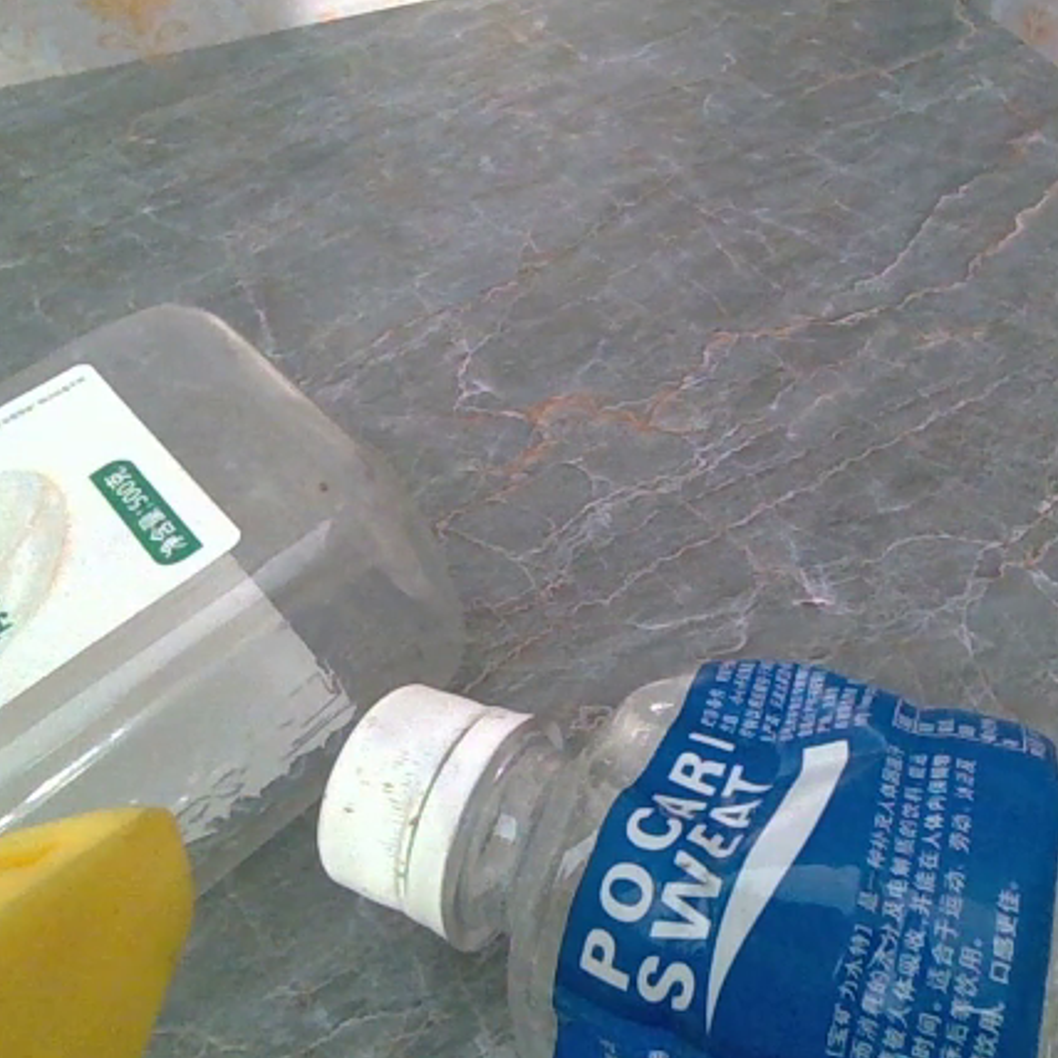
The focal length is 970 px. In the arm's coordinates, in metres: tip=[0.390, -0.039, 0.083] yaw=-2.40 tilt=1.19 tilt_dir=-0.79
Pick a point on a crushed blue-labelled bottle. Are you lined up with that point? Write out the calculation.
Crushed blue-labelled bottle: at (806, 900)
Where the gripper would land if lowered straight down: (680, 896)
Gap right in the picture ≈ 0.013 m
Gap up in the picture ≈ -0.001 m
Picture right, in the arm's axes = (cos(yaw), sin(yaw)) = (cos(-2.40), sin(-2.40)) = (-0.737, -0.675)
Picture up, in the arm's axes = (-sin(yaw), cos(yaw)) = (0.675, -0.737)
Move = gap right * picture right + gap up * picture up = 0.013 * (-0.737, -0.675) + (-0.001) * (0.675, -0.737) = (-0.010, -0.008) m
Target = tip + move = (0.390, -0.039) + (-0.010, -0.008) = (0.380, -0.047) m
Distance to move = sqrt((-0.010)^2 + (-0.008)^2) = 0.013 m
Lined up (within 0.02 m)? 0.013 < 0.02, so yes
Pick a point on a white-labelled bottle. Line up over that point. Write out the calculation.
White-labelled bottle: at (90, 578)
Where the gripper would land if lowered straight down: (680, 896)
Gap right in the picture ≈ -0.088 m
Gap up in the picture ≈ 0.049 m
Picture right, in the arm's axes = (cos(yaw), sin(yaw)) = (cos(-2.40), sin(-2.40)) = (-0.737, -0.675)
Picture up, in the arm's axes = (-sin(yaw), cos(yaw)) = (0.675, -0.737)
Move = gap right * picture right + gap up * picture up = -0.088 * (-0.737, -0.675) + 0.049 * (0.675, -0.737) = (0.098, 0.023) m
Target = tip + move = (0.390, -0.039) + (0.098, 0.023) = (0.488, -0.016) m
Distance to move = sqrt(0.098^2 + 0.023^2) = 0.101 m
Lined up to begin with (within 0.02 m)? 0.101 >= 0.02, so no
